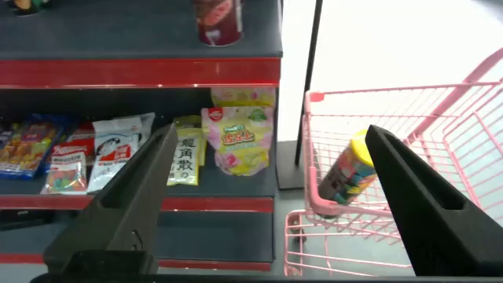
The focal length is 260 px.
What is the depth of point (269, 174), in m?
0.719
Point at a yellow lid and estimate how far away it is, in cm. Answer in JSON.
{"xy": [357, 142], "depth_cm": 38.6}
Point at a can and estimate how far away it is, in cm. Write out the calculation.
Location: (229, 27)
Edge pixels: (196, 23), (241, 23)
Size in the image = 241 − 196 = 45 px
Physical size ≈ 6.1 cm
Depth = focal length × physical size ÷ size in the image = 260 × 6.1 ÷ 45 = 35.2 cm
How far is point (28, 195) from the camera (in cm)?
70.8
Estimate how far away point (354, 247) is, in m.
1.094
